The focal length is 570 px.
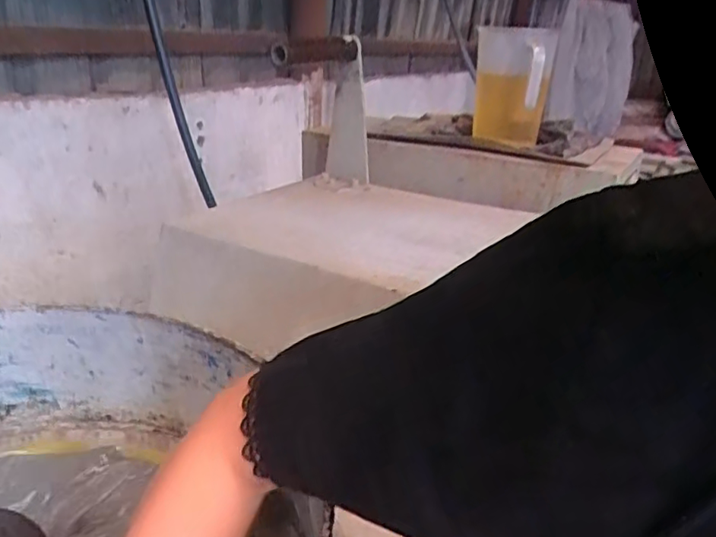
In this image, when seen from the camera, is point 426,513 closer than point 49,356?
Yes

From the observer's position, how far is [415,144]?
889mm

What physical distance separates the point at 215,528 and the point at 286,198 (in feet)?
1.71

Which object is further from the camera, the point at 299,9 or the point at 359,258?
the point at 299,9

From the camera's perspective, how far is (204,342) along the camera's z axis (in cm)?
50.5

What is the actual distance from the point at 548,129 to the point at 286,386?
74.5 cm

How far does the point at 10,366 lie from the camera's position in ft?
1.80

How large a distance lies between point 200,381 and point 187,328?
53mm

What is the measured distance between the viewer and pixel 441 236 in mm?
685

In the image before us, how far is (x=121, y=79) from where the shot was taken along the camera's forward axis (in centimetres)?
146.1

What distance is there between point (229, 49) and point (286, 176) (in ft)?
1.68

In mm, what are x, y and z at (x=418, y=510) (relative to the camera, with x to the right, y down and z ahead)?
(29, 114, 270)

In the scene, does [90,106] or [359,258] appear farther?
[90,106]

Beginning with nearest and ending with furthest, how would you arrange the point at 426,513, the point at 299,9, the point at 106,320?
the point at 426,513, the point at 106,320, the point at 299,9

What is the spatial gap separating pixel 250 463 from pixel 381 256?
13.62 inches

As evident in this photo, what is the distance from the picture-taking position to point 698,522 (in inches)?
7.59

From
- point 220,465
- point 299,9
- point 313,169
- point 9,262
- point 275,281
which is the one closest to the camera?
point 220,465

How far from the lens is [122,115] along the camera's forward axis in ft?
4.58

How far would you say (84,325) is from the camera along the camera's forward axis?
0.54 m

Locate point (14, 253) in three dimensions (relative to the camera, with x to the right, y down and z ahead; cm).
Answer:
(-75.1, -3.2, 124.8)

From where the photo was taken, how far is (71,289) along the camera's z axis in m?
1.45

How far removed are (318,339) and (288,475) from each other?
0.233 feet

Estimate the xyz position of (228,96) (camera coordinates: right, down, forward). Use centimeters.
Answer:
(-43.5, -57.5, 191.8)
